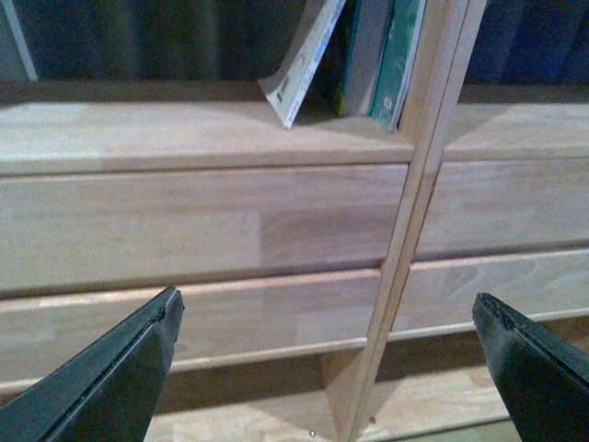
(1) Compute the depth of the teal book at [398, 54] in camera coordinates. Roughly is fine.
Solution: 37 centimeters
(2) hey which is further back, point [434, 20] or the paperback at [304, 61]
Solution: the paperback at [304, 61]
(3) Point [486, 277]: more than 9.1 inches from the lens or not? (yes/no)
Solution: yes
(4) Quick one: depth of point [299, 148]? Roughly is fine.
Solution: 38 centimeters
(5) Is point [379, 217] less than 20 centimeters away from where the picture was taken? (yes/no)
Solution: no
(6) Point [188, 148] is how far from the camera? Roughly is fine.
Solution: 36 centimeters
